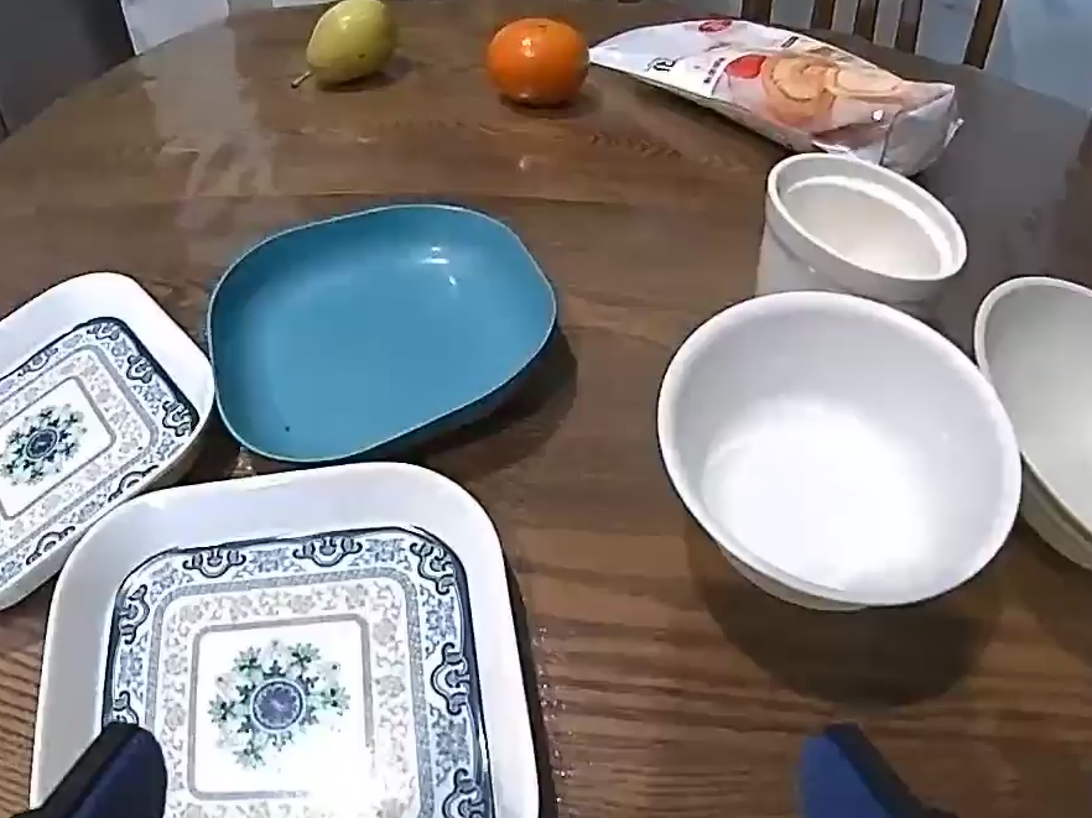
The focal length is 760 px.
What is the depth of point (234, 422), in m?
0.258
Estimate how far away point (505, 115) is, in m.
0.408
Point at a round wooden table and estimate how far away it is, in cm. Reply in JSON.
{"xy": [613, 718], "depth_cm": 21.6}
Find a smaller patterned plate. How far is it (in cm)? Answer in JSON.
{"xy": [42, 439], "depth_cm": 27.6}
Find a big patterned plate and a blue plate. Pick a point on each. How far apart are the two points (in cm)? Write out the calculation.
Big patterned plate: at (292, 706), depth ≈ 21.6 cm
Blue plate: at (380, 329), depth ≈ 30.1 cm
Difference across the image ≈ 13.3 cm
Depth difference = 30.1 - 21.6 = 8.5 cm
Straight-line distance = √(difference across the image² + depth difference²) = √(13.3² + 8.5²) = 15.8 cm
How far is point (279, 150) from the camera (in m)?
0.398
